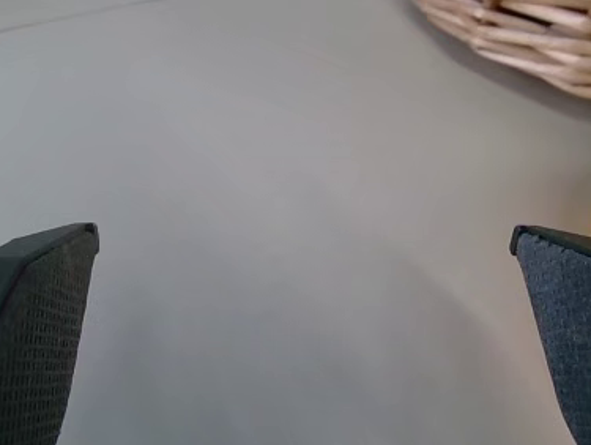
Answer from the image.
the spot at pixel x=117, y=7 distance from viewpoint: 26.2 cm
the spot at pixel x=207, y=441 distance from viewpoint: 13.1 cm
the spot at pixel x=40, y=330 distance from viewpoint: 7.6 cm
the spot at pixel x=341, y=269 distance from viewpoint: 16.7 cm
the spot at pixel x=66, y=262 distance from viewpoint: 8.8 cm
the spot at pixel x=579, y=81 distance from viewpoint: 20.5 cm
